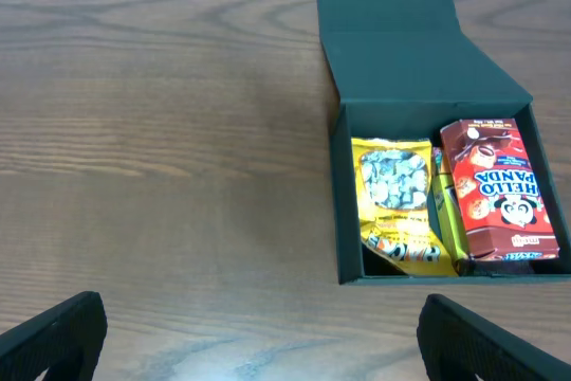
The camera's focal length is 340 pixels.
**Question:** Which way should the camera pan to bring the red biscuit carton at (505,221) to the centre of the view, right or left?
**Answer:** right

**Question:** If the gripper is at the image centre, which way, right or left, must it move in the image to reach the yellow candy bag at (393,163)?
**Answer:** right

